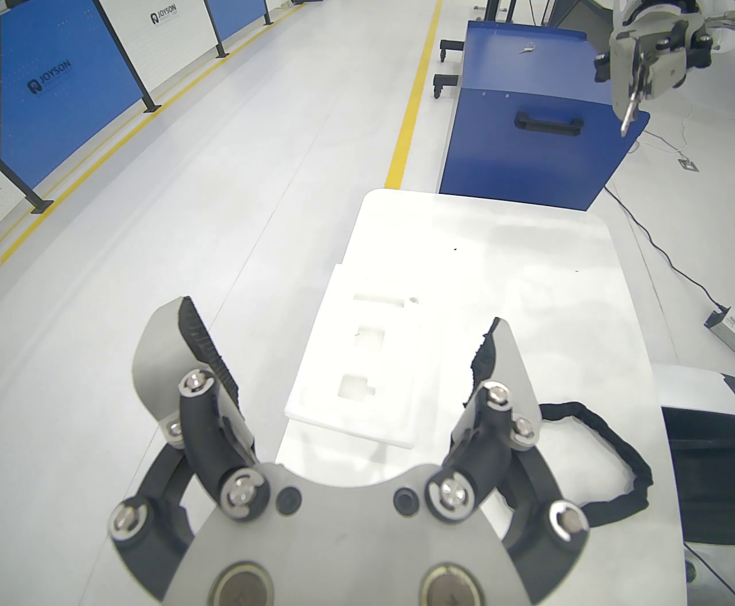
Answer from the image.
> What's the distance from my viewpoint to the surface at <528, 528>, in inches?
The depth is 2.6 inches.
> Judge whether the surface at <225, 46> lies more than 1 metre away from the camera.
yep
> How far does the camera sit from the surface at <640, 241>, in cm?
136.6 centimetres.
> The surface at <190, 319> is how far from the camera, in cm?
Its depth is about 10.4 centimetres.
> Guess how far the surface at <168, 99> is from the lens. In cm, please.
Estimated at 266.3 centimetres.
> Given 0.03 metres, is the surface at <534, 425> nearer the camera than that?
nope
